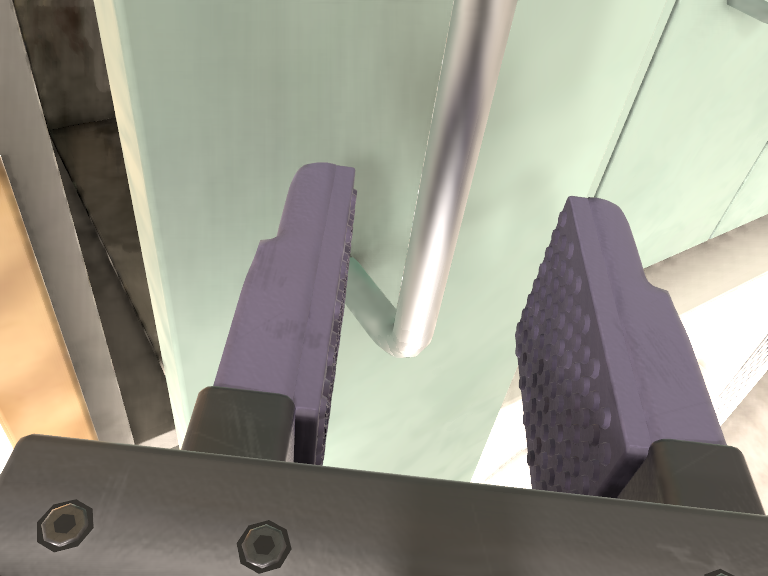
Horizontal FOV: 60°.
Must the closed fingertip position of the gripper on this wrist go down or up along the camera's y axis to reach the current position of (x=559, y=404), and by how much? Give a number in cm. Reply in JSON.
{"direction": "down", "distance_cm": 2.4}

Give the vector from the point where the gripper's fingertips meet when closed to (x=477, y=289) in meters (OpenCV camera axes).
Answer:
(0.021, 0.006, 0.103)

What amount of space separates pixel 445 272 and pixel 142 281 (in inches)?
13.96

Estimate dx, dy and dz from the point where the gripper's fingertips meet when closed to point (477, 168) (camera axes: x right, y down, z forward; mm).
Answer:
(15, -28, 57)

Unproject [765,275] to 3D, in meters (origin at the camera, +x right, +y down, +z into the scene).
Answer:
(0.365, -0.012, 0.642)

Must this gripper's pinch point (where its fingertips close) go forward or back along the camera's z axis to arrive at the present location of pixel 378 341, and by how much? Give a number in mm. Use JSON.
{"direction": "forward", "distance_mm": 38}

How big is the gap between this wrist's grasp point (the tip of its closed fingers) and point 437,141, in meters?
0.023

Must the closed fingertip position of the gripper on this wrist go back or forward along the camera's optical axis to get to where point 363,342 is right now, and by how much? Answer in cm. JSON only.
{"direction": "forward", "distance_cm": 8.5}

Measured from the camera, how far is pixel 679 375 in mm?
90

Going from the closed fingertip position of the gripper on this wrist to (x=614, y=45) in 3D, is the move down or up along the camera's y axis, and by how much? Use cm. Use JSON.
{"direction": "up", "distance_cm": 6.1}

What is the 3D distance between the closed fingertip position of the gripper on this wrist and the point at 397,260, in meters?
0.066

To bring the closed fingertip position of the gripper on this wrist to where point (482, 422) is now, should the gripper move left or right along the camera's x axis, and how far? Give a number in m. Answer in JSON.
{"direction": "right", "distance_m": 0.036}

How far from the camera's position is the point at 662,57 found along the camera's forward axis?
0.380m

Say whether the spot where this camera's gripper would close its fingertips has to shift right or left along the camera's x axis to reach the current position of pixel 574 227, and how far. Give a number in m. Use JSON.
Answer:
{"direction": "right", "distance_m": 0.020}

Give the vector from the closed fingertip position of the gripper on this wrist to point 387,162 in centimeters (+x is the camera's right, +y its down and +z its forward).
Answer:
(-1.1, -2.5, 3.6)

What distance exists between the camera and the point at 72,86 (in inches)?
21.44

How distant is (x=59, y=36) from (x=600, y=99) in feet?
1.528

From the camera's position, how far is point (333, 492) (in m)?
0.065

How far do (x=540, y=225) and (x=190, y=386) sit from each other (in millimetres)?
125

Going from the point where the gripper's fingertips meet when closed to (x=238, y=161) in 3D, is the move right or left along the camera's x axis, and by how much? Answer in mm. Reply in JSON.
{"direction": "left", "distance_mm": 42}
